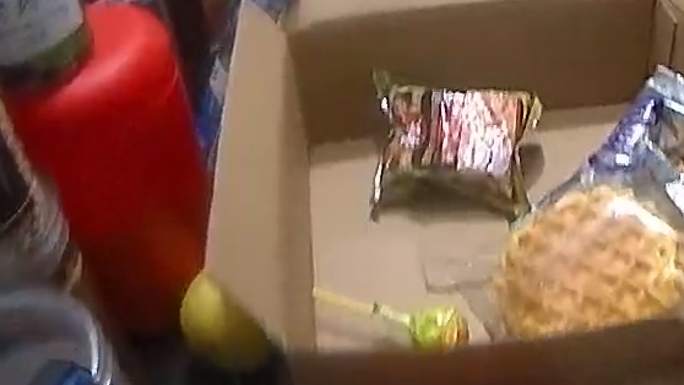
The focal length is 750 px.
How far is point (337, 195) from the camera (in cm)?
45.2
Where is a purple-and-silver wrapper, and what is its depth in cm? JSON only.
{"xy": [653, 117], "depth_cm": 38.8}
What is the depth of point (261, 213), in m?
0.30
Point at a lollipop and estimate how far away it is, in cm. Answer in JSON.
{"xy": [408, 319], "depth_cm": 35.2}
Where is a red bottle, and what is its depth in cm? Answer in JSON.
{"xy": [114, 153], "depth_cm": 30.6}
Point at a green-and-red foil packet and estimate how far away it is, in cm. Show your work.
Location: (451, 147)
Edge pixels: (383, 143), (522, 149)
Apparent size = √((522 − 383)² + (149 − 143)²) = 139 px
Physical size ≈ 8.1 cm
Depth = focal length × physical size / apparent size = 750 × 8.1 / 139 = 43.7 cm
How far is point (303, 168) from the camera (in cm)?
44.2
